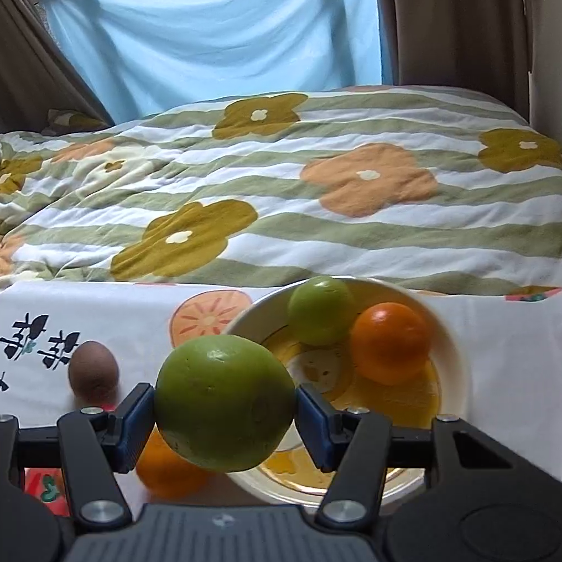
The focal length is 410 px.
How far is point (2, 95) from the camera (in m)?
1.512
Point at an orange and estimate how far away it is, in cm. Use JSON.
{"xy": [169, 472], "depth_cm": 25.6}
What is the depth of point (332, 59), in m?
1.305
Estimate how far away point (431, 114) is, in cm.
89.4
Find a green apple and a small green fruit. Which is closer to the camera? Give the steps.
Green apple: at (224, 401), depth ≈ 11.9 cm
Small green fruit: at (321, 310), depth ≈ 30.4 cm
Compare the depths: 11.9 < 30.4
Closer: green apple
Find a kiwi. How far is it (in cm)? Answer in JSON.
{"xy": [93, 378], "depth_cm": 34.1}
